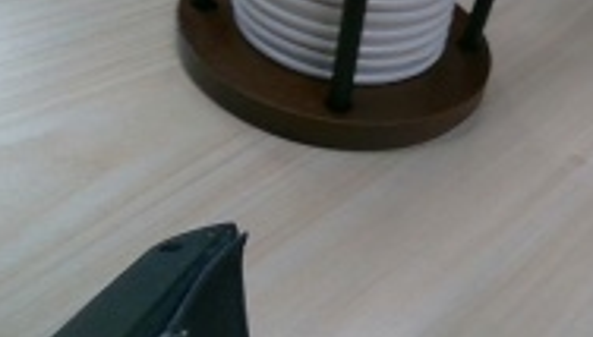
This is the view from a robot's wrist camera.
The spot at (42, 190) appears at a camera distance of 18.7 centimetres.
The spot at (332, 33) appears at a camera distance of 20.6 centimetres.
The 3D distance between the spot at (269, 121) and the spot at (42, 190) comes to 6.3 centimetres.
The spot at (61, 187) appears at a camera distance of 18.9 centimetres.
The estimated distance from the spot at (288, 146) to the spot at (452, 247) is 5.8 centimetres.
